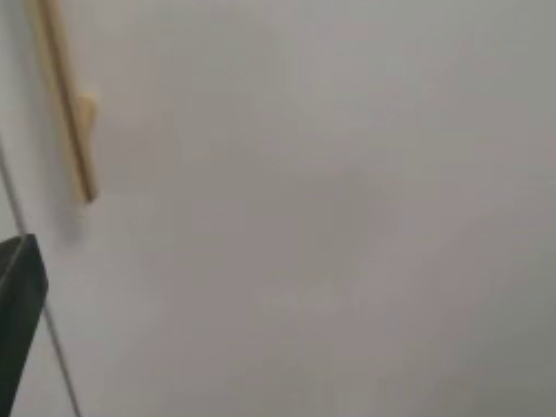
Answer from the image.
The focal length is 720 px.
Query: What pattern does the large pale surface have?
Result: None, it's plain
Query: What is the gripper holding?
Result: Nothing visible
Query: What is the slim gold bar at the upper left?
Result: It looks like a handle mounted on the pale surface.
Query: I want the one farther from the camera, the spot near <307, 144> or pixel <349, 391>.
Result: pixel <349, 391>
